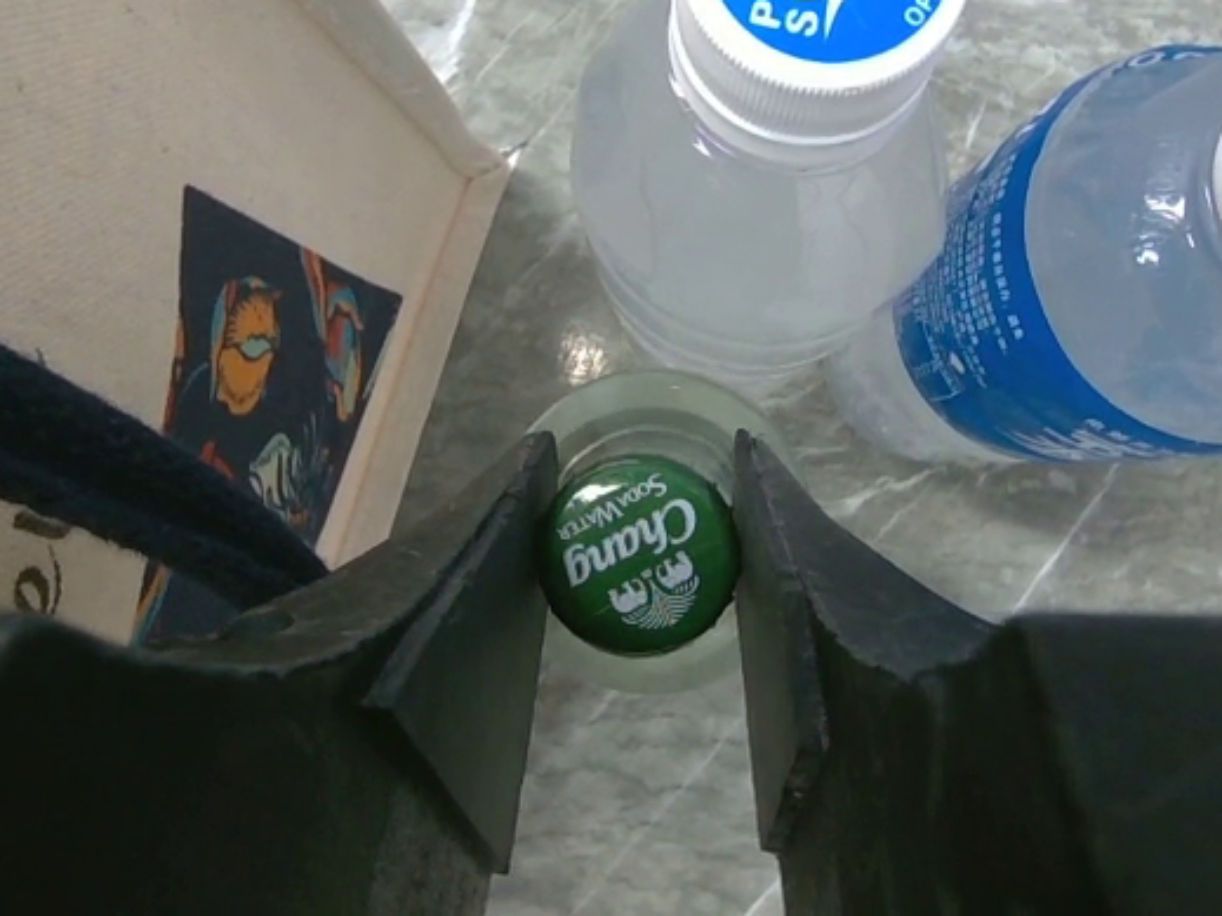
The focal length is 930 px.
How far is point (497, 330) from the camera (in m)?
0.297
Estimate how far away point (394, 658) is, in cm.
7.2
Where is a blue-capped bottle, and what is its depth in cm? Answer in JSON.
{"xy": [759, 161], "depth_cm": 11.1}
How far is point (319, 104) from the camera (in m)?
0.186
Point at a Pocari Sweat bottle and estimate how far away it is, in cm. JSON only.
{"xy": [1171, 269], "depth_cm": 12.2}
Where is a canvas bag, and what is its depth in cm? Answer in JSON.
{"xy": [198, 187], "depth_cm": 14.4}
